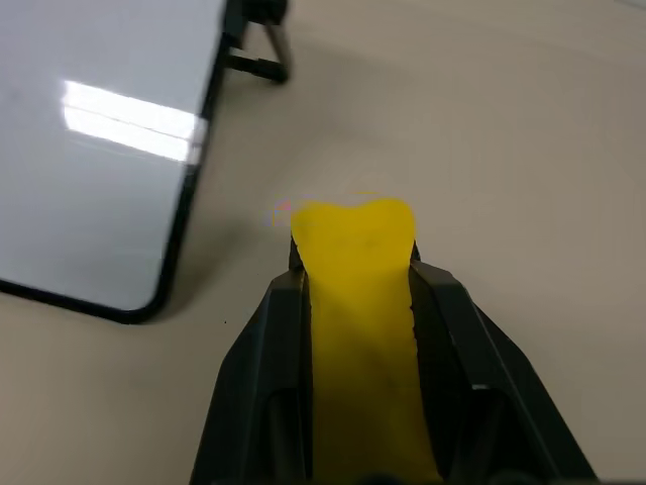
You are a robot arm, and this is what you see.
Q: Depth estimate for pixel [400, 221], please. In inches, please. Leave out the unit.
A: 4.0
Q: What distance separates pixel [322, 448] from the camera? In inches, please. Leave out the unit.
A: 3.0
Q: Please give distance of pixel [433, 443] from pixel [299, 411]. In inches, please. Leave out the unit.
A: 1.2
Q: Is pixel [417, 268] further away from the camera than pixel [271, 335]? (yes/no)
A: yes
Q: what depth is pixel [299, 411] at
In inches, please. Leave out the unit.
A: 2.5
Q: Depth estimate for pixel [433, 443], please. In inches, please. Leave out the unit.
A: 3.0
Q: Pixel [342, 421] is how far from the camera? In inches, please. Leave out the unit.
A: 3.1
